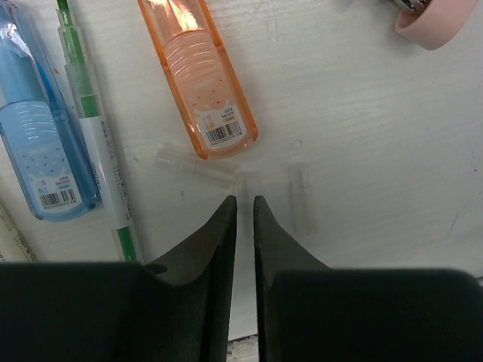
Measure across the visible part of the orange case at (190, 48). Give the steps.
Actual size ≈ 2.4 cm
Edge pixels: (160, 61), (219, 36)
Size in pixels = √((219 - 160)² + (61 - 36)²) = 64 px
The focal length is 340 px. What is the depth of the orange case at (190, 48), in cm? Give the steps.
Depth = focal length · actual size / size in pixels = 340 · 2.4 / 64 = 12.8 cm
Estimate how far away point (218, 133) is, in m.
0.134
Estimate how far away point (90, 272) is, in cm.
3.6
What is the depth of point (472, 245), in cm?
17.7
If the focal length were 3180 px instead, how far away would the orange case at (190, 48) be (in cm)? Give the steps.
Depth = focal length · actual size / size in pixels = 3180 · 2.4 / 64 = 119.2 cm
